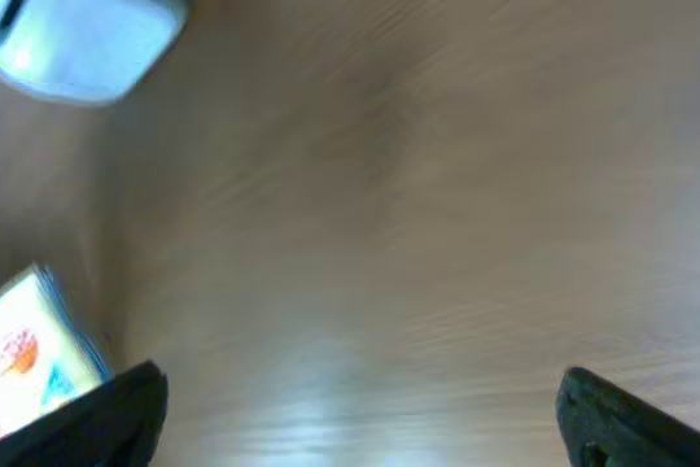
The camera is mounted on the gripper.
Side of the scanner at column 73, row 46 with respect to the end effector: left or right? Left
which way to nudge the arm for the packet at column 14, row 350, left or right Left
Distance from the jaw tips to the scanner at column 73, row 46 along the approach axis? ~0.175 m
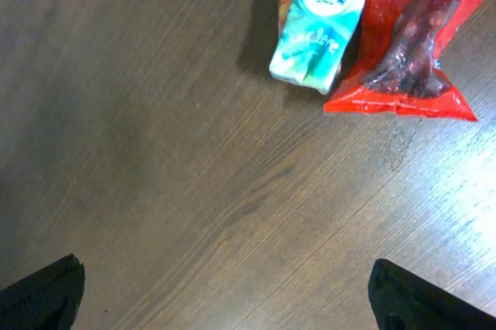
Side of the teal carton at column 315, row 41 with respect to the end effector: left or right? Right
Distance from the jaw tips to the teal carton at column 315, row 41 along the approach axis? ~0.182 m
